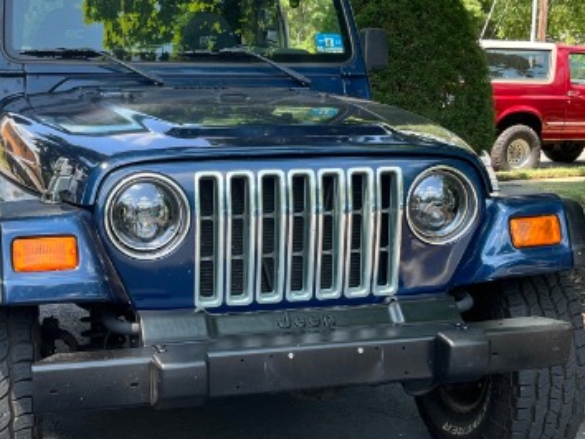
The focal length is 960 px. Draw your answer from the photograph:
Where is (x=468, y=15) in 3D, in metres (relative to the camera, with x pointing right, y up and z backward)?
(2.02, 2.34, -11.18)

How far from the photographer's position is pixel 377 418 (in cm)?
422

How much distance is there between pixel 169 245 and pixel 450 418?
1.52m

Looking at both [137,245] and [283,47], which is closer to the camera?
[137,245]

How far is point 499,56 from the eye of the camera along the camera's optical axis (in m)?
14.5

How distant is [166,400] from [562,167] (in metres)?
13.0

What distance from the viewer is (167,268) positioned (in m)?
2.84

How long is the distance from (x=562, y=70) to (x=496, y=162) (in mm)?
1970

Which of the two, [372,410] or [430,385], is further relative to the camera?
[372,410]

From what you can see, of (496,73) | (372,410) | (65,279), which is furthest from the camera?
(496,73)

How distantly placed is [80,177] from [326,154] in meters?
0.75

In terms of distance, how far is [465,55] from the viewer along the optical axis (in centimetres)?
1100

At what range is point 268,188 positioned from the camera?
9.53ft

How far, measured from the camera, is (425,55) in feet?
35.2

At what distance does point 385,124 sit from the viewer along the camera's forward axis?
336 cm

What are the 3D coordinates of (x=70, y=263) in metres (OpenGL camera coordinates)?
(-0.64, -0.13, -2.73)

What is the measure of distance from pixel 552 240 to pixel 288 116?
0.97 meters

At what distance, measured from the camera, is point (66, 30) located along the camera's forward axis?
426cm

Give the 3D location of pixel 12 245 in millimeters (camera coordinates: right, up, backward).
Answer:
(-789, -72, -2682)

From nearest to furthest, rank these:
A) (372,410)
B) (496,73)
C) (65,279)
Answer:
(65,279) < (372,410) < (496,73)

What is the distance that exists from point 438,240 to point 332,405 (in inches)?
59.1

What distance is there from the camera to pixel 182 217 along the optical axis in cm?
284

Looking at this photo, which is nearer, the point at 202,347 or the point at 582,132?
the point at 202,347
